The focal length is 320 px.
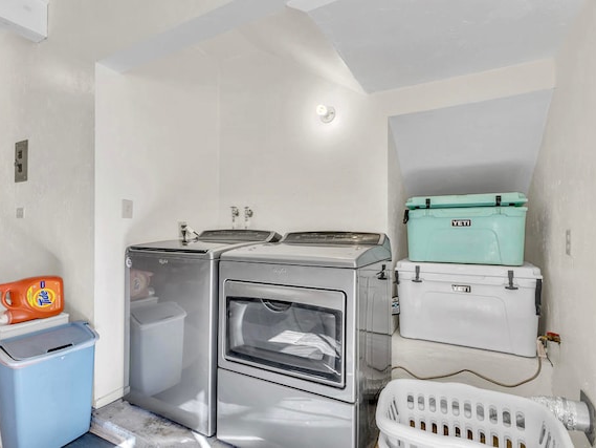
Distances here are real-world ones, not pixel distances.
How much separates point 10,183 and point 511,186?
379 centimetres

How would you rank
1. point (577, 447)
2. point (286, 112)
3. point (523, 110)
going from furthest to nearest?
point (286, 112), point (523, 110), point (577, 447)

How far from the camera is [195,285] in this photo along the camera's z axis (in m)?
1.79

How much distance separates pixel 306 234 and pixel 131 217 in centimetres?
118

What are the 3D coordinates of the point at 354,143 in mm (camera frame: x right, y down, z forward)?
(391, -556, 2225)

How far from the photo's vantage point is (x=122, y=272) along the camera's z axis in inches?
82.7

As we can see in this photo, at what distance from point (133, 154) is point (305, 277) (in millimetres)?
1492

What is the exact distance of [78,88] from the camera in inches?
80.8

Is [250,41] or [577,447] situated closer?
[577,447]

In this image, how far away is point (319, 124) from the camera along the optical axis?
238 centimetres

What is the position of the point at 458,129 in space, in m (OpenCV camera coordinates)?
(1.02, -0.60, 2.04)

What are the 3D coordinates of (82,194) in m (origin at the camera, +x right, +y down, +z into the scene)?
(-1.34, -0.18, 2.00)

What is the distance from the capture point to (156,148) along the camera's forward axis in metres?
2.35

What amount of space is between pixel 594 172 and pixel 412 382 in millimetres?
1129

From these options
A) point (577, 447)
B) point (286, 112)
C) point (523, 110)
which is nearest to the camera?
point (577, 447)

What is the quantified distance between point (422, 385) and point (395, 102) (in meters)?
1.63

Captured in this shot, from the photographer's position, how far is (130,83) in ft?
7.07

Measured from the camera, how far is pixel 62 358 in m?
1.69

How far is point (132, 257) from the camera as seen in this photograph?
6.73 feet

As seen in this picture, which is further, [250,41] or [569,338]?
[250,41]

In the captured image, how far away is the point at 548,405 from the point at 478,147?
4.97 feet

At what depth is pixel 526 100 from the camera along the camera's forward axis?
1.79 metres

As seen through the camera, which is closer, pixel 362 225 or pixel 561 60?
pixel 561 60
